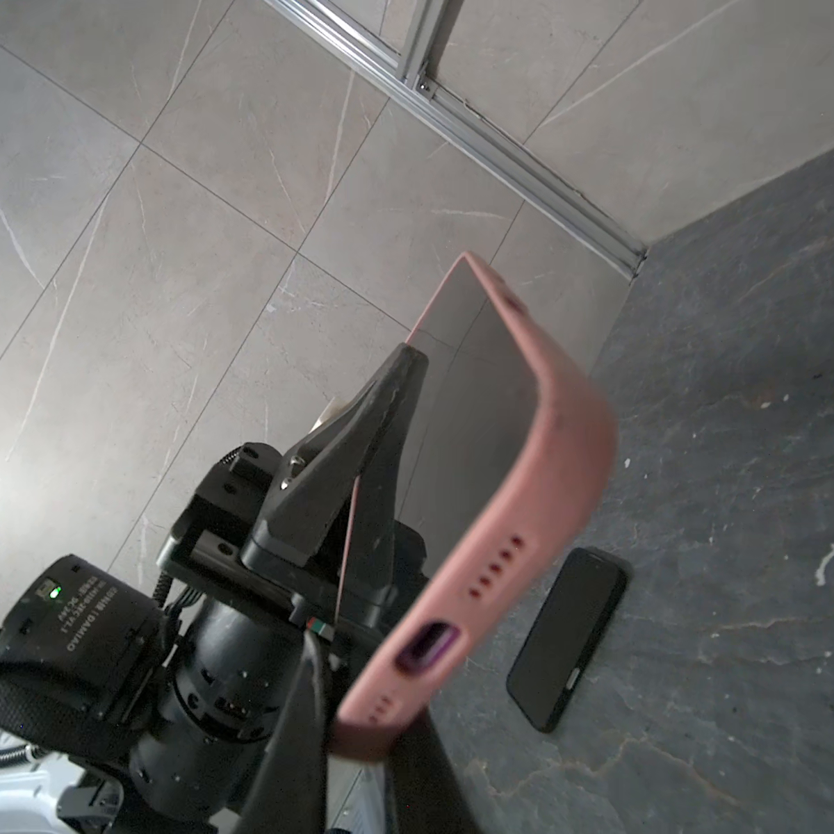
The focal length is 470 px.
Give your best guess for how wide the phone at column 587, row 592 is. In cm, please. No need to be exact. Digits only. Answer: 6
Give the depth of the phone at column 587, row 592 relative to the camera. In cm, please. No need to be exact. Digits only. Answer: 42
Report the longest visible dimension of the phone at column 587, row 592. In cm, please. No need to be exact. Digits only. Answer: 15
